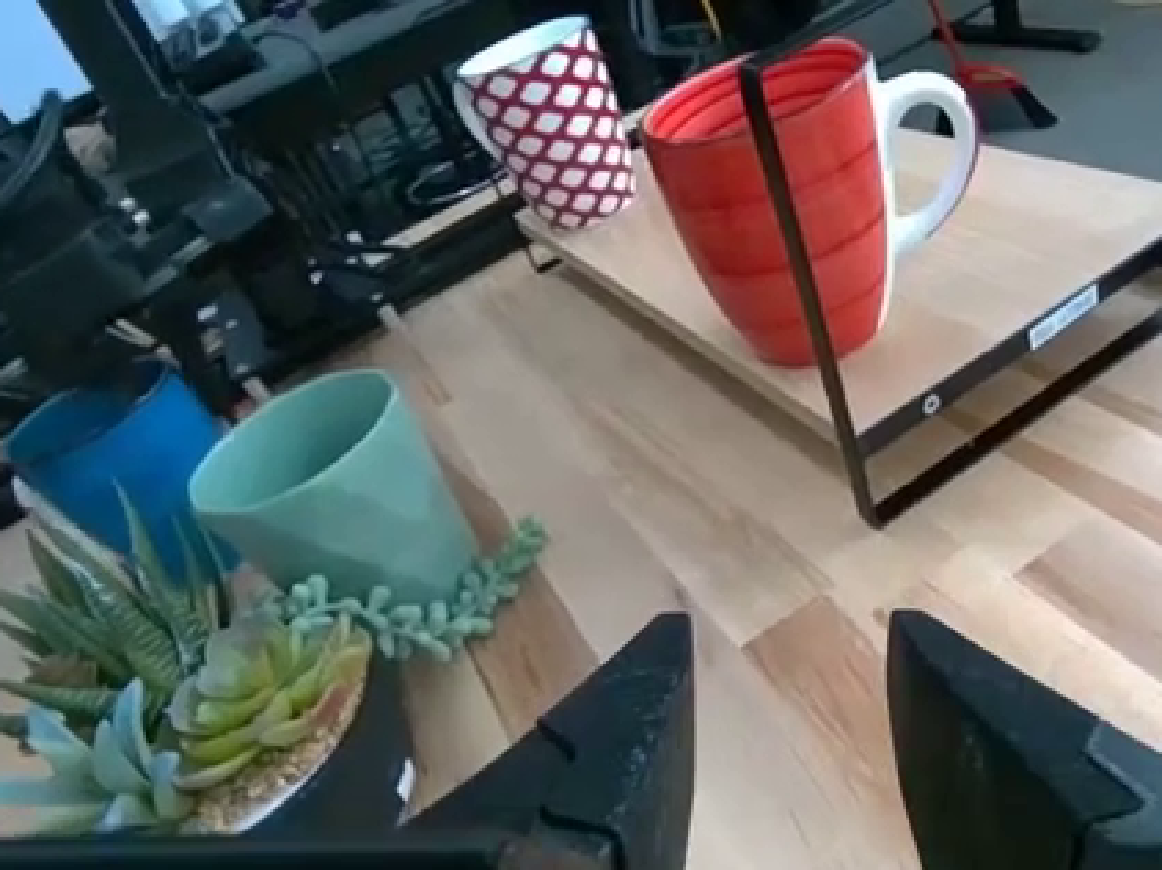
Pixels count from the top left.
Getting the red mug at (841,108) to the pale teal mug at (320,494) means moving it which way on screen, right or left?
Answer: Left.
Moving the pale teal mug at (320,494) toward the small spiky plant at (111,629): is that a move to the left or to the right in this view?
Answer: Left.
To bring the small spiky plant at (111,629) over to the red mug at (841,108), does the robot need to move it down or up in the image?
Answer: Up.
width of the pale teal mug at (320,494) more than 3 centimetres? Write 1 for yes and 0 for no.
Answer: 1
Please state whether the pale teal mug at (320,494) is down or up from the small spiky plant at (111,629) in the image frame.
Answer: Up.
